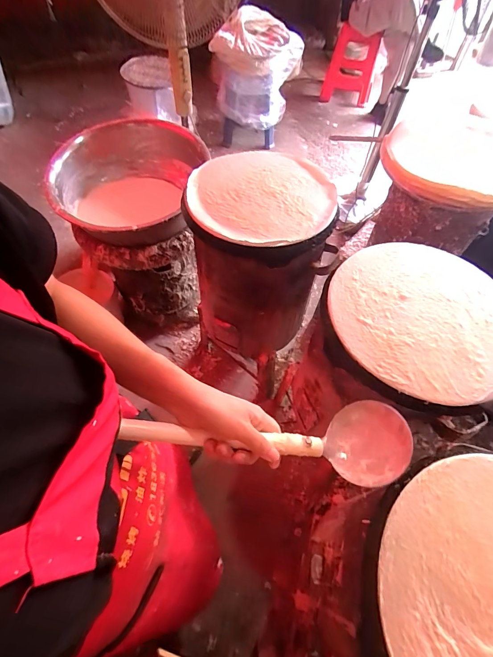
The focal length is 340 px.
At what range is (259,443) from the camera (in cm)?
35.9

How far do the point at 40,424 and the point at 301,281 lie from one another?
0.729m

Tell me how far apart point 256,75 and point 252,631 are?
255.1 cm

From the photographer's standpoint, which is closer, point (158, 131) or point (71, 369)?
point (71, 369)

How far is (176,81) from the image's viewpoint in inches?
46.89

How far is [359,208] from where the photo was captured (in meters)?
1.975

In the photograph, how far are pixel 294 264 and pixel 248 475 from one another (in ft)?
2.841

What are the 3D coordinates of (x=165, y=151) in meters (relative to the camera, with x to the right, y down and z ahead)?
(-0.296, -0.647, 1.233)

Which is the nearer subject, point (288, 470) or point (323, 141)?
point (288, 470)

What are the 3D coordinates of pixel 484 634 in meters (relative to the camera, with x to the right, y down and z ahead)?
(0.279, 0.358, 0.395)

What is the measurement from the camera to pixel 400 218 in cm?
97.9

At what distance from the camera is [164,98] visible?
198.3cm

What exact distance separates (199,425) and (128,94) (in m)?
2.731

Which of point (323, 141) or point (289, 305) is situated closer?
point (289, 305)

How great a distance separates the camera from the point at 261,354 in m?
1.131

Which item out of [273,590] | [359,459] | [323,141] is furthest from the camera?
[323,141]

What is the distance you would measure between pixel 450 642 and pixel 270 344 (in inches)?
30.59

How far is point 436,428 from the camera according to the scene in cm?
66.7

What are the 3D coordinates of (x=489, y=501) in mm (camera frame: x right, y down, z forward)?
(340, 242, 472)

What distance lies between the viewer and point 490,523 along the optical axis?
45.6cm

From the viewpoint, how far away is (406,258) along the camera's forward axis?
2.441 ft

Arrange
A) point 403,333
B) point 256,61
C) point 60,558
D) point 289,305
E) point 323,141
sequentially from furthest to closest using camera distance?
point 323,141, point 256,61, point 289,305, point 403,333, point 60,558

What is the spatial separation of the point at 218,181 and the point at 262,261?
0.260 meters
